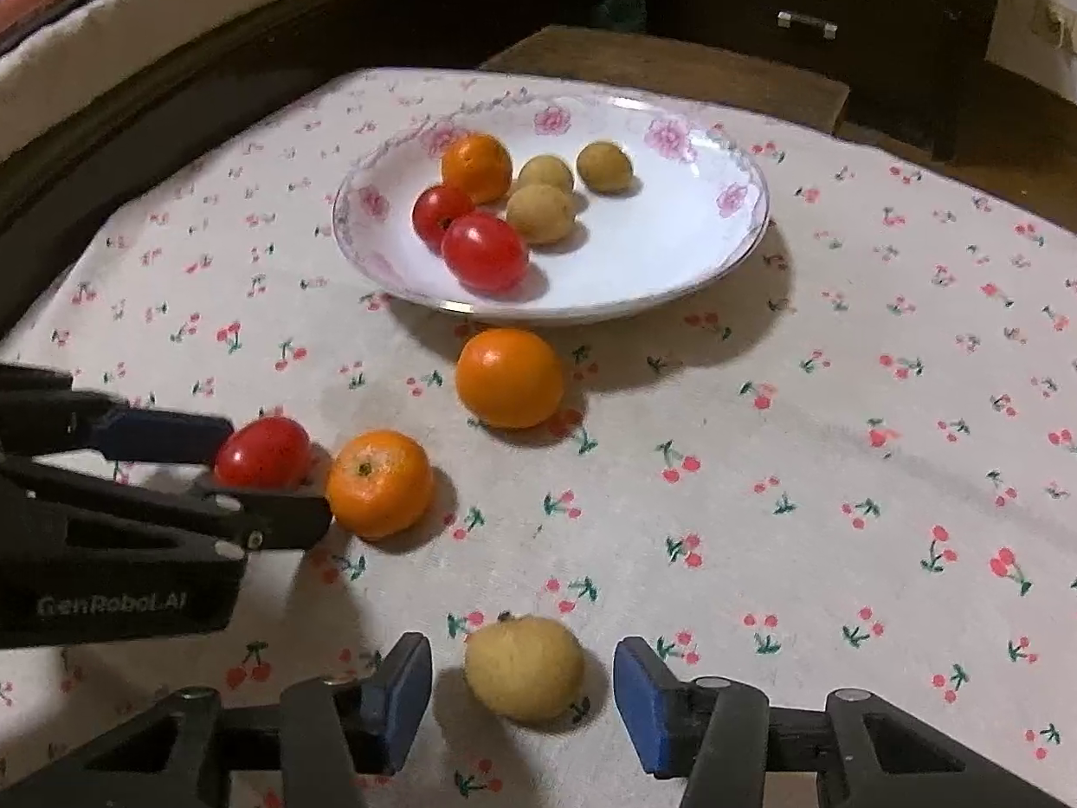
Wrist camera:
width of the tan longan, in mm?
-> 28 millimetres
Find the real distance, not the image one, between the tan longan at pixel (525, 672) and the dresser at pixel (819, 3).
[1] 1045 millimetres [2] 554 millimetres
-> [1]
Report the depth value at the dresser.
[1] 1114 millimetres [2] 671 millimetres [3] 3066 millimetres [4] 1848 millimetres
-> [2]
